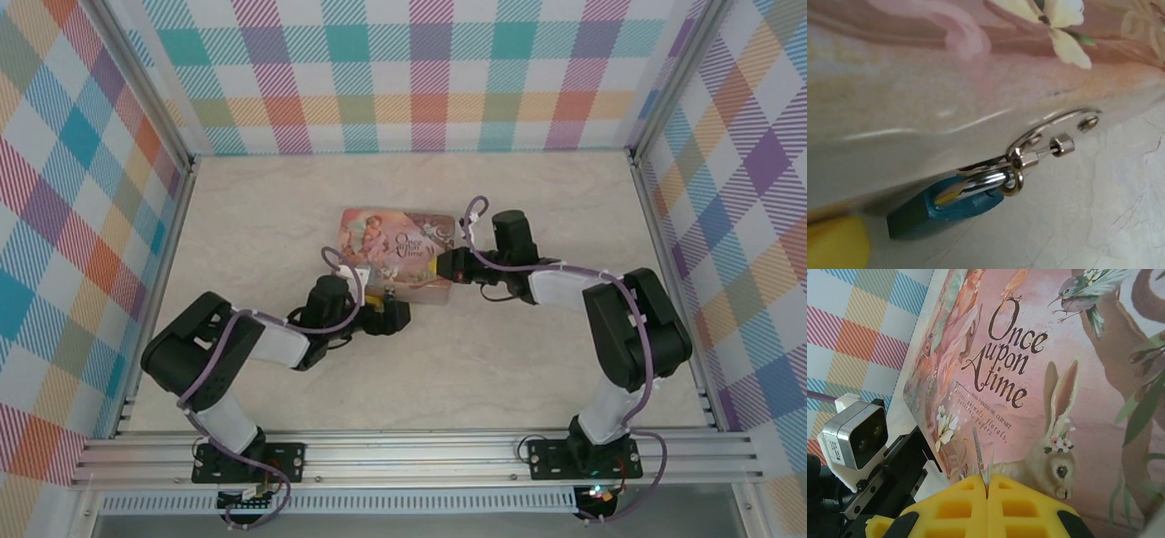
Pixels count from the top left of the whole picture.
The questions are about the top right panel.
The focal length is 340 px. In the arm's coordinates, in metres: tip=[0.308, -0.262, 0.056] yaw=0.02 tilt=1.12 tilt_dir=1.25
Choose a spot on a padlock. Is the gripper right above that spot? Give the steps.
Padlock: at (943, 206)
Going straight down, the gripper lands at: (970, 253)
Error right in the image ~ -0.023 m
Error up in the image ~ 0.006 m
Image right, in the arm's axes = (cos(yaw), sin(yaw)) = (cos(0.02), sin(0.02)) = (1.000, 0.020)
Image up, in the arm's axes = (-sin(yaw), cos(yaw)) = (-0.020, 1.000)
Move = error right * image right + error up * image up = -0.023 * (1.000, 0.020) + 0.006 * (-0.020, 1.000) = (-0.023, 0.006) m
Goal = tip + move = (0.308, -0.262) + (-0.023, 0.006) = (0.285, -0.256) m
Distance to move = sqrt((-0.023)**2 + 0.006**2) = 0.024 m
Lined up (within 0.02 m)? 0.024 >= 0.02, so no
